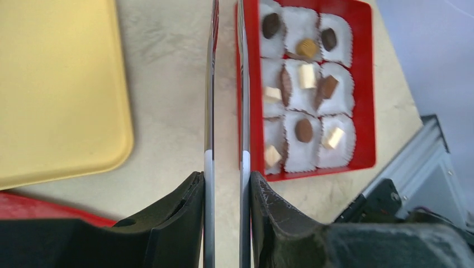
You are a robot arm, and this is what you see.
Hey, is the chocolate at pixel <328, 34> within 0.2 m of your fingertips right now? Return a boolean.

False

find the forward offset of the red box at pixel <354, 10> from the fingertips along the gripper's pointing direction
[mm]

314 mm

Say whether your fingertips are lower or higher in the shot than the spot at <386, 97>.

Lower

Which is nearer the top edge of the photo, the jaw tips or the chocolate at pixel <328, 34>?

The chocolate at pixel <328, 34>

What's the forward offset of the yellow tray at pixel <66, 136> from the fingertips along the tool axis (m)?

0.088 m

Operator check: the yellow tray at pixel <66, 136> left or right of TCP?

Left

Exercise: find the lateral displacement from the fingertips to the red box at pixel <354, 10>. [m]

Right by 0.186 m

